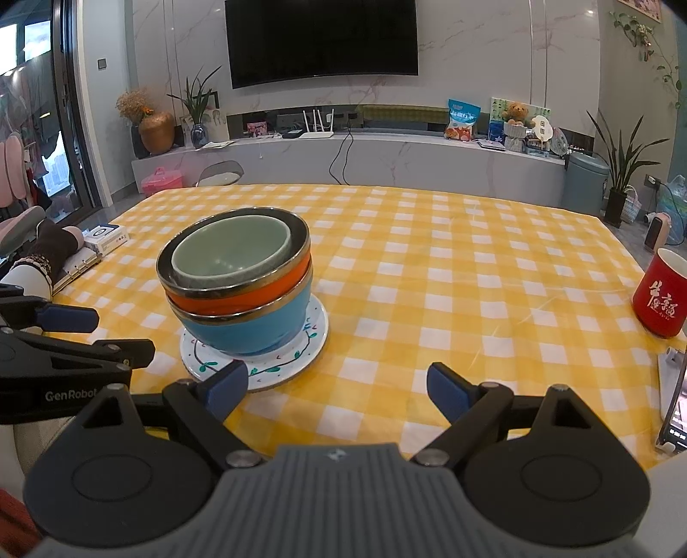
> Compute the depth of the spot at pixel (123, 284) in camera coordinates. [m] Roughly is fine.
0.4
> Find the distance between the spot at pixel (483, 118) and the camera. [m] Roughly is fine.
1.5
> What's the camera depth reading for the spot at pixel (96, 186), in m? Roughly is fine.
2.0
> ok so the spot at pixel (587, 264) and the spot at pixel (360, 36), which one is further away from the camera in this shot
spot at pixel (360, 36)
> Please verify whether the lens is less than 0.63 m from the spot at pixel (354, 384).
yes
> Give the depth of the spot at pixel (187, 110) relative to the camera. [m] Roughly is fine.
1.9
